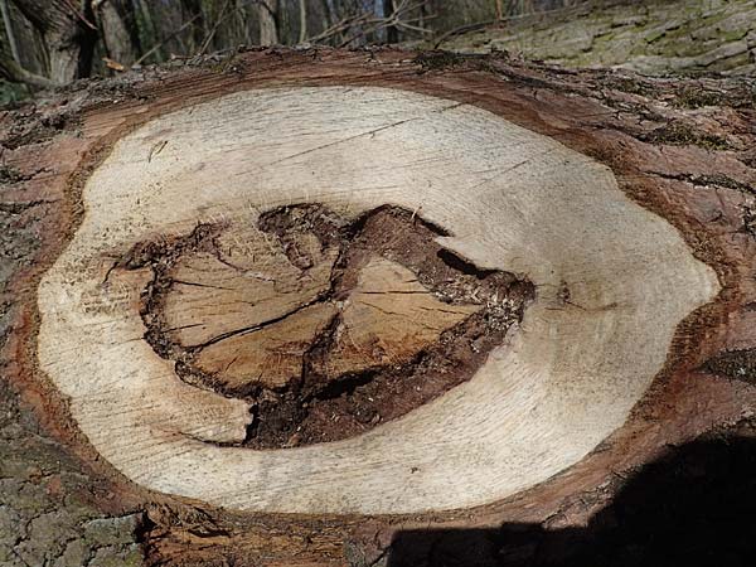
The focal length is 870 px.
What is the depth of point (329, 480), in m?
0.522
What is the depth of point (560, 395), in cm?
51.0
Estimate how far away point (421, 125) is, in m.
0.508
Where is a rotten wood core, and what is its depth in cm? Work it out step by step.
Pixel: (321, 318)
Opposite edges: (144, 310), (518, 321)
Size in the image = sqrt((518 - 144)^2 + (321 - 310)^2) = 374 px
Actual size: about 22.0 cm
Distance from the camera = focal length * actual size / size in the image = 870 * 22.0 / 374 = 51.2 cm
